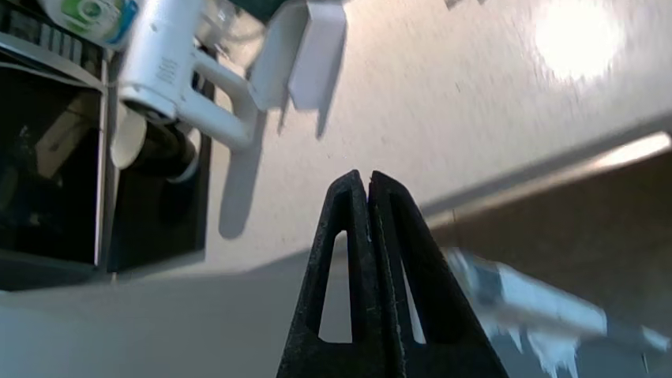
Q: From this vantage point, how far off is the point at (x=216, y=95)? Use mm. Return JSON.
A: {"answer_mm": 766}
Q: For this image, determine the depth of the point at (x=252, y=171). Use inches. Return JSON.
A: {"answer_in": 27.4}
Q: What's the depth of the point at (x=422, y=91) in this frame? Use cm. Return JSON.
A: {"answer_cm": 55.2}
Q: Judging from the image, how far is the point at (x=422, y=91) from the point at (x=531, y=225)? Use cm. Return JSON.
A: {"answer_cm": 86.4}
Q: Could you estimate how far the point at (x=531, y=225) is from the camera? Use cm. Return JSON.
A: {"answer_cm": 129.2}
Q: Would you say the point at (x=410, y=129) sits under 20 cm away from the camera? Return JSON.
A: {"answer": false}
